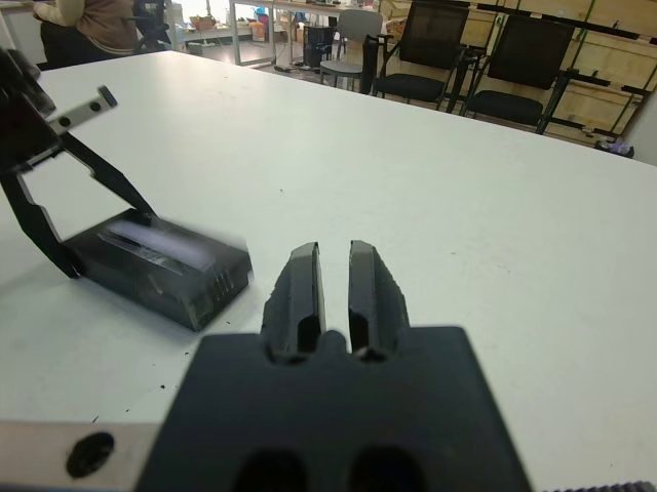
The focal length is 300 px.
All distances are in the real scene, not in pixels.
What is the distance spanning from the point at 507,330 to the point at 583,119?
2.90m

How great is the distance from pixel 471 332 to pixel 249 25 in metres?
5.29

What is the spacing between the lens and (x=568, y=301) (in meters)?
0.23

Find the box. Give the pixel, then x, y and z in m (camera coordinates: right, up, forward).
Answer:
[165,270], at (-0.106, -0.004, 0.185)

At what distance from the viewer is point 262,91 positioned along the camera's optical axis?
1.925ft

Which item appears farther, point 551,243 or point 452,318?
point 551,243

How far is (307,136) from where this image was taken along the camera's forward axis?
43.8 centimetres

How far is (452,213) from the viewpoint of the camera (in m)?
0.32

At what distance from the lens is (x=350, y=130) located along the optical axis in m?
0.47

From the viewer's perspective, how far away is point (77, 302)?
7.71 inches

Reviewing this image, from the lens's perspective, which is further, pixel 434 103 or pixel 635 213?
pixel 434 103

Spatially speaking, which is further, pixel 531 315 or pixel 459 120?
pixel 459 120

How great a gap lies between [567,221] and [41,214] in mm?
448

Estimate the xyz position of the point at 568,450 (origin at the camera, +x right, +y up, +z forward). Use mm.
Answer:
(118, -97, 154)

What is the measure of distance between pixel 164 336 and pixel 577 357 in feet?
0.86

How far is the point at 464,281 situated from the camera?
242mm

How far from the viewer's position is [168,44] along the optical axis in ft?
7.78

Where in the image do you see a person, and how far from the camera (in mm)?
[81,27], 1708 mm

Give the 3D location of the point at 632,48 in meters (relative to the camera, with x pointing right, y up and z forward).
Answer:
(1.947, 1.425, 1.909)
